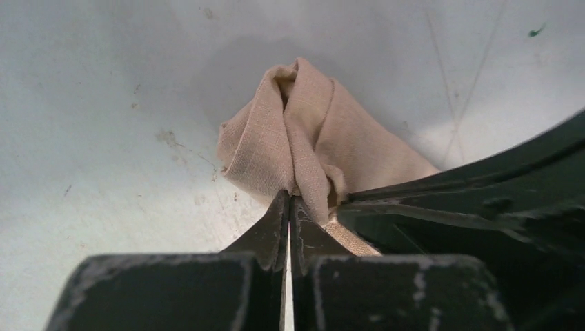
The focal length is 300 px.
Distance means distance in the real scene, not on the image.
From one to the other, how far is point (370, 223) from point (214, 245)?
0.106 m

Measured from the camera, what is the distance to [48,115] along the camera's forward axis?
15.5 cm

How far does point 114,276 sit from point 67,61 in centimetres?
16.5

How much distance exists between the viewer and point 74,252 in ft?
0.574

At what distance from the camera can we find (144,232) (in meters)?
0.179

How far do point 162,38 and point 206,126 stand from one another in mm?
50

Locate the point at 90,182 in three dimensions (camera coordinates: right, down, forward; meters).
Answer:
(-0.116, 0.009, 0.167)

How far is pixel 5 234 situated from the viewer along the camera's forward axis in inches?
6.54

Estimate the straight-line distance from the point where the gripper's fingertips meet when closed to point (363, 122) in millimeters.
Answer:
58

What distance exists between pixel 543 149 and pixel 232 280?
0.310ft

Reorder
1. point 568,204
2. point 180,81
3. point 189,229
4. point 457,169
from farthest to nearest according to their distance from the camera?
point 189,229 > point 180,81 > point 457,169 > point 568,204

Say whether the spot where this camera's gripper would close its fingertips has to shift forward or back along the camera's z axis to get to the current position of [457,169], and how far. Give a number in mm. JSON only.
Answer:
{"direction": "back", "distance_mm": 39}

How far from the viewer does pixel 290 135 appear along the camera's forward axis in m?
0.143

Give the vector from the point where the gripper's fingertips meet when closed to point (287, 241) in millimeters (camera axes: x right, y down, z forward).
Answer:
(-1, 6, -54)

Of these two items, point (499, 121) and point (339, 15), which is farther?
point (499, 121)

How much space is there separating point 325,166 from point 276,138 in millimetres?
29

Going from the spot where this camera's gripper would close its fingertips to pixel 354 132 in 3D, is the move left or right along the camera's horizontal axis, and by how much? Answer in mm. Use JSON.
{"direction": "right", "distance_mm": 33}

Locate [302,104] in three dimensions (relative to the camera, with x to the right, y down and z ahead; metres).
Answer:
(0.004, -0.031, 0.148)

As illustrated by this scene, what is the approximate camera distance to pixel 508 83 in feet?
0.640

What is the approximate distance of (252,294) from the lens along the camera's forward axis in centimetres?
3.6

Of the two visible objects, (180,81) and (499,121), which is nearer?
(180,81)

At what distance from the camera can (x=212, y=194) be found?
0.180 meters

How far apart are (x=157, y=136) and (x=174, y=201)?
0.040 meters

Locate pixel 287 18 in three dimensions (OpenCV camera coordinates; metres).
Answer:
(-0.004, -0.082, 0.163)

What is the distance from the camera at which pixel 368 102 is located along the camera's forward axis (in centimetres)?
18.2

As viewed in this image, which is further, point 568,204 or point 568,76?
point 568,76

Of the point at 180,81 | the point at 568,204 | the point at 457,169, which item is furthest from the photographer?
the point at 180,81
